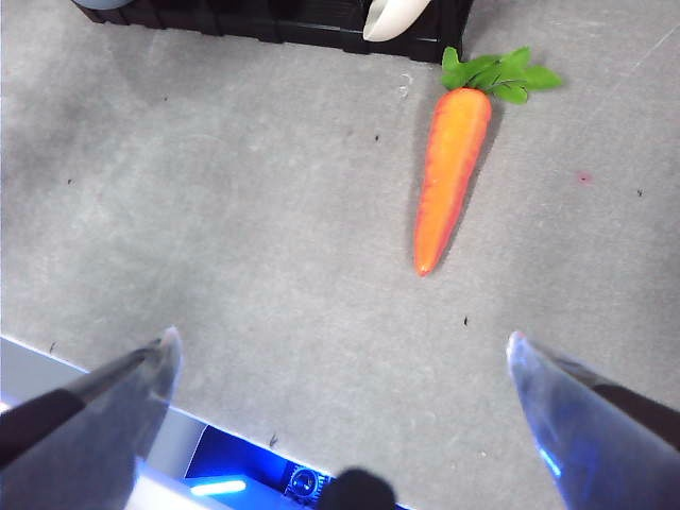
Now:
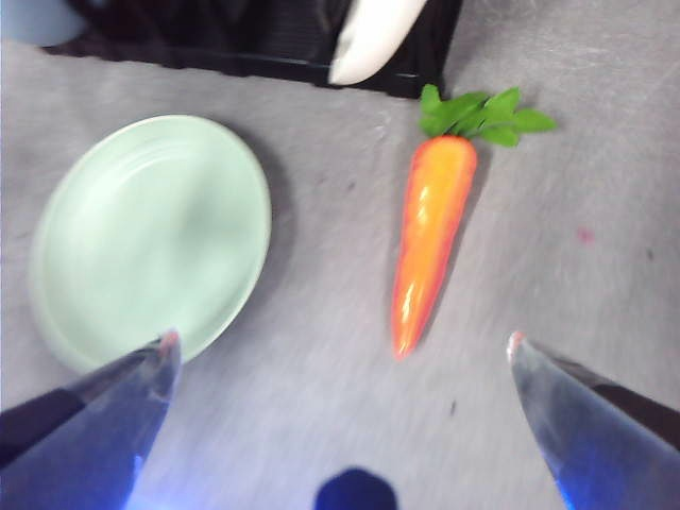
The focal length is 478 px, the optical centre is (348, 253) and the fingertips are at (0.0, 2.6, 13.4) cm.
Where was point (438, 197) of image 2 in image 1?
[457, 141]
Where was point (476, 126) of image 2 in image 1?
[491, 82]
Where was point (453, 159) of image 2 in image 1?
[471, 108]
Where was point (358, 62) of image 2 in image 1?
[390, 20]
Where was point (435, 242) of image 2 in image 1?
[453, 180]
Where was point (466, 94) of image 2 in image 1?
[483, 56]
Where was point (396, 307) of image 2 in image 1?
[418, 236]
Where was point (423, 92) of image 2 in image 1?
[444, 54]
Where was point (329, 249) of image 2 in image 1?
[357, 191]
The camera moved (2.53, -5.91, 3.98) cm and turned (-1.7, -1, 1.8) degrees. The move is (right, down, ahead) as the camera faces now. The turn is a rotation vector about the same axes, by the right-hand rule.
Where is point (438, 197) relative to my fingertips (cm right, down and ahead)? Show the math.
In image 1: (457, 141)
Lens distortion: small
With the camera's turn undone = (457, 141) rotated by (1.7, 1, -1.8) degrees = (463, 122)
Disparity in y = 122 - 197 = -75 px
Pixels from centre = 122 - 253 = -131 px
Depth = (focal length * move down - pixels from centre * move ahead) / disparity = (478 * (-5.91) - (-131) * 3.98) / (-75) = (-2824.98 - (-521.38)) / (-75) = -2303.6 / (-75) = 30.7 cm
Right of the camera = (x - centre x) * depth / focal length = (438 - 348) * 30.7 / 478 = 5.8 cm
Down from the camera = (y - centre y) * depth / focal length = (197 - 253) * 30.7 / 478 = -3.6 cm
From the fingertips = (right, down, depth) - fingertips = (5.8, -3.6, 30.7) - (0.0, 2.6, 13.4) = (5.8, -6.2, 17.3) cm
Between the fingers? no
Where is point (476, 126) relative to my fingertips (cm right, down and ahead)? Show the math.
In image 1: (491, 82)
Lens distortion: small
With the camera's turn undone = (491, 82) rotated by (1.7, 1, -1.8) degrees = (496, 60)
Disparity in y = 60 - 126 = -66 px
Pixels from centre = 60 - 253 = -193 px
Depth = (focal length * move down - pixels from centre * move ahead) / disparity = (478 * (-5.91) - (-193) * 3.98) / (-66) = (-2824.98 - (-768.14)) / (-66) = -2056.84 / (-66) = 31.2 cm
Right of the camera = (x - centre x) * depth / focal length = (476 - 348) * 31.2 / 478 = 8.4 cm
Down from the camera = (y - centre y) * depth / focal length = (126 - 253) * 31.2 / 478 = -8.3 cm
From the fingertips = (right, down, depth) - fingertips = (8.4, -8.3, 31.2) - (0.0, 2.6, 13.4) = (8.4, -10.9, 17.8) cm
Between the fingers? no
